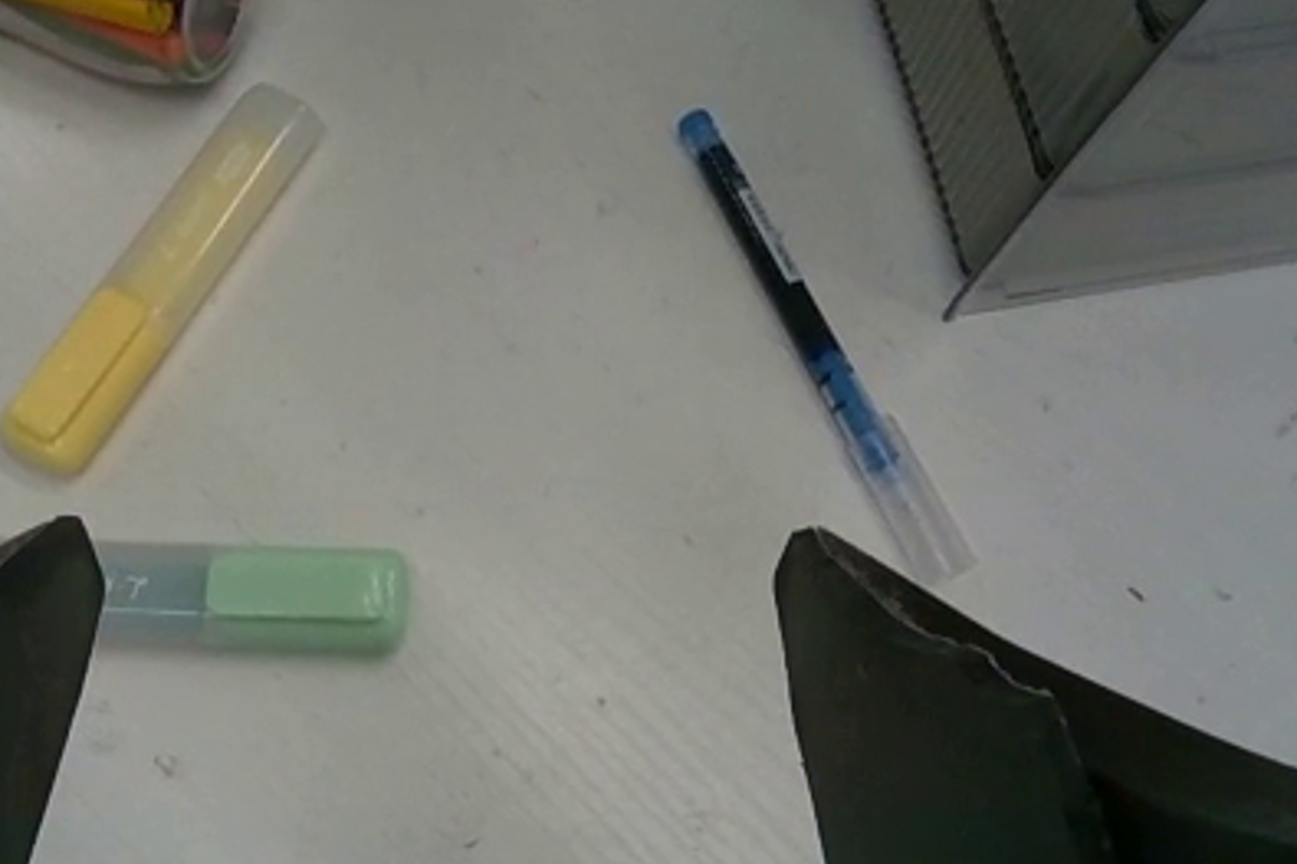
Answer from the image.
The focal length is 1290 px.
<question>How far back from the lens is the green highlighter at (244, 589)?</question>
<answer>about 293 millimetres</answer>
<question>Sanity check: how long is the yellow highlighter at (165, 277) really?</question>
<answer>about 121 millimetres</answer>
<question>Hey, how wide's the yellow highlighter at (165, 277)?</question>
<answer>about 25 millimetres</answer>
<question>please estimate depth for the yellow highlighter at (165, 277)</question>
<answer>about 324 millimetres</answer>
